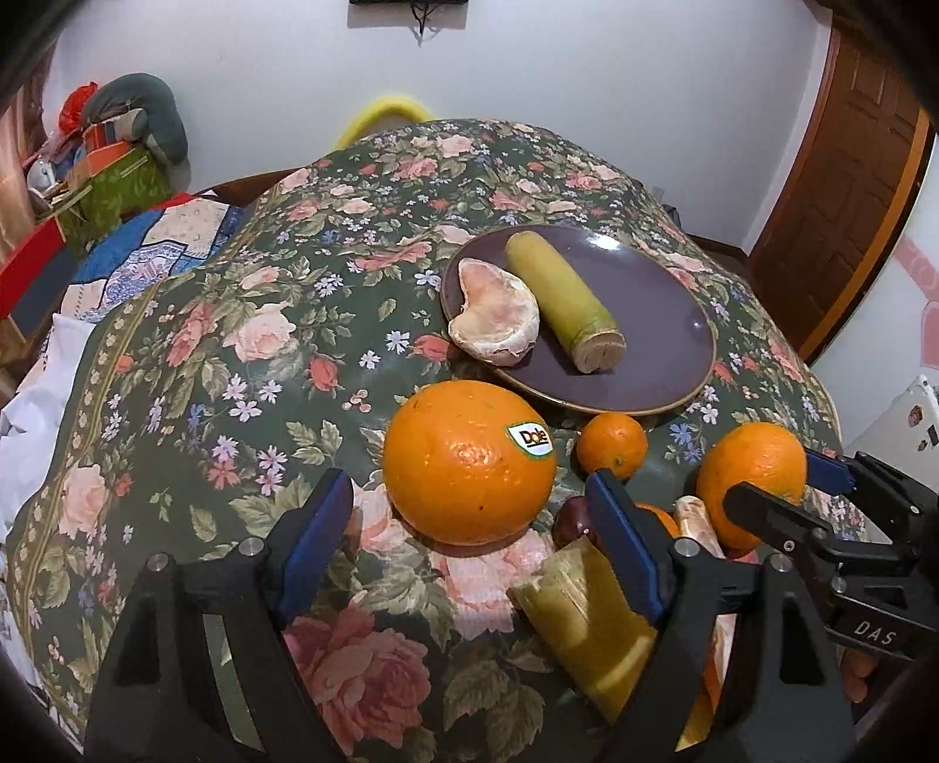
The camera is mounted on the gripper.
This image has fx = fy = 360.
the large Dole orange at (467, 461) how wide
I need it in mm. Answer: Approximately 62mm.
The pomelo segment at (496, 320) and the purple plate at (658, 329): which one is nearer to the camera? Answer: The pomelo segment.
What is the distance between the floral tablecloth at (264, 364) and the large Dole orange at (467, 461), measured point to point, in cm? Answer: Approximately 12.9cm.
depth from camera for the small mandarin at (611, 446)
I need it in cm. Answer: Approximately 14.8cm.
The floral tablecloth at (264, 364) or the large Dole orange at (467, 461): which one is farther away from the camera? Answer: The floral tablecloth.
